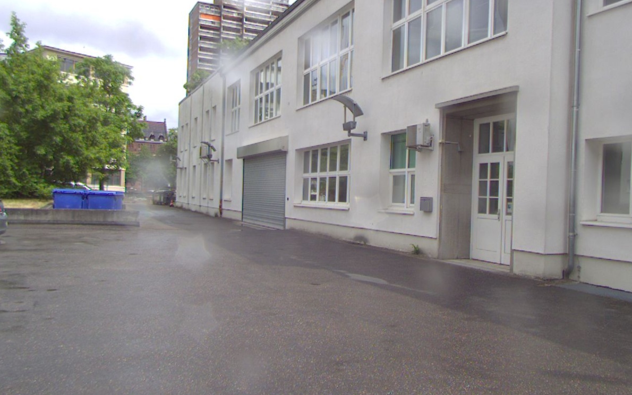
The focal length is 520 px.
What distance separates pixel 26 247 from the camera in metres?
11.7

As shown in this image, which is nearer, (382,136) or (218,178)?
(382,136)

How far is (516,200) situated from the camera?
10.1 m

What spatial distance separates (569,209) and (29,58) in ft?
82.6

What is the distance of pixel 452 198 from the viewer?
41.1 ft

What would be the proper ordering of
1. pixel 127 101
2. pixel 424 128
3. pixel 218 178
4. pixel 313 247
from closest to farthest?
pixel 424 128 → pixel 313 247 → pixel 218 178 → pixel 127 101

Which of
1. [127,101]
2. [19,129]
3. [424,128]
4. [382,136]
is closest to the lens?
[424,128]

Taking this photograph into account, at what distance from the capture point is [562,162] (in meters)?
9.75

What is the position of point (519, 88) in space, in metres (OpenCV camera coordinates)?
(3.92, -2.02, 10.13)

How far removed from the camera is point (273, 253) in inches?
484

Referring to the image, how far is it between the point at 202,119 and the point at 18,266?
91.4 feet

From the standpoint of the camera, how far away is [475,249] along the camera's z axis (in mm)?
12362

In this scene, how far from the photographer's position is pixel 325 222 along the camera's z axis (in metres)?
18.0

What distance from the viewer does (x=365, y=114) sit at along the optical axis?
15539mm

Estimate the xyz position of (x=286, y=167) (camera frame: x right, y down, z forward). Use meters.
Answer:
(-1.21, -1.19, 21.42)

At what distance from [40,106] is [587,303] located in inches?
969

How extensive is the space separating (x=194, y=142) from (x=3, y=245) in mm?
26668

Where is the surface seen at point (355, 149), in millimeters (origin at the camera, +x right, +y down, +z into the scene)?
(1190, -1427, 16107)

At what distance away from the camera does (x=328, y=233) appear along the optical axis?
17.6 meters

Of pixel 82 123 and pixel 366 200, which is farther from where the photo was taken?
pixel 82 123

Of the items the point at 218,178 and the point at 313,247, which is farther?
the point at 218,178

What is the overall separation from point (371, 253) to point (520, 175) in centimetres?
395

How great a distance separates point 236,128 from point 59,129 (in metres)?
8.77
